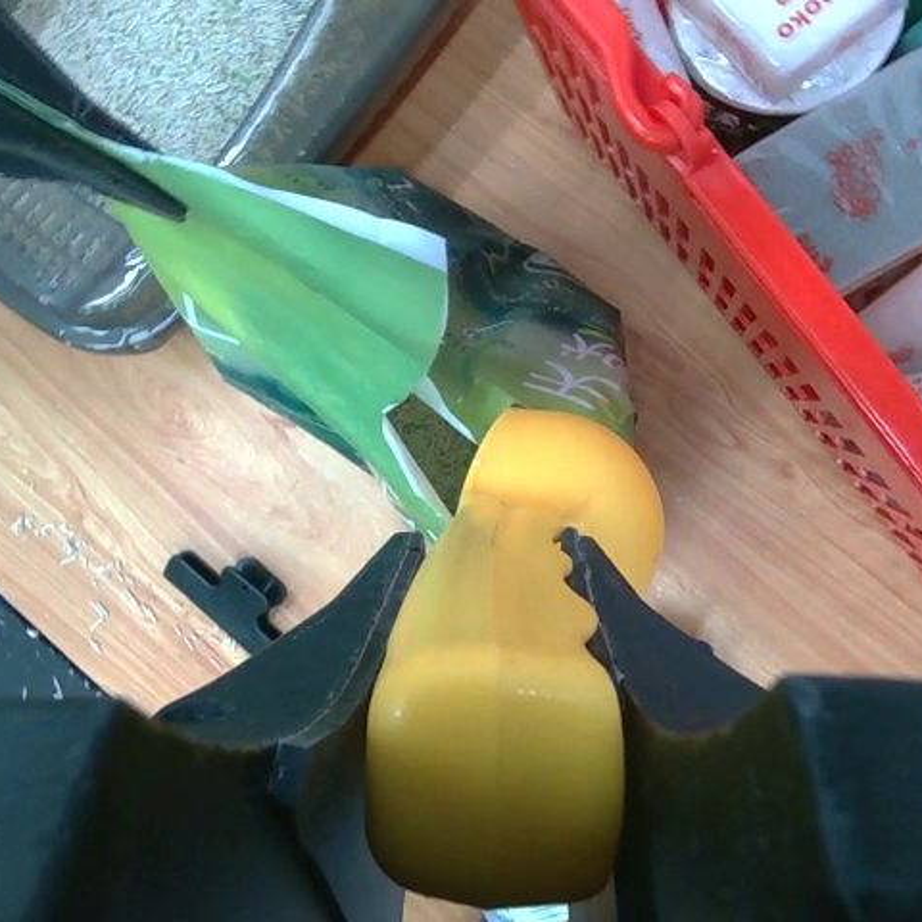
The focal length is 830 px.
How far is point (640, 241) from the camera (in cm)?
47.0
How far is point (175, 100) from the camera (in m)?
0.499
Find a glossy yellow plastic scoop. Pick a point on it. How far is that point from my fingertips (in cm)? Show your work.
Where the fingertips would meet: at (454, 556), depth ≈ 14.9 cm
Glossy yellow plastic scoop: at (492, 730), depth ≈ 7.7 cm
Ahead = object depth - fingertip depth = 7.7 - 14.9 = -7.2 cm
Right of the fingertips ≈ 0.6 cm
Down from the fingertips ≈ 0.8 cm
Total distance = √(ahead² + right² + down²) = √((-7.2)² + 0.6² + 0.8²) = 7.3 cm
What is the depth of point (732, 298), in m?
0.386
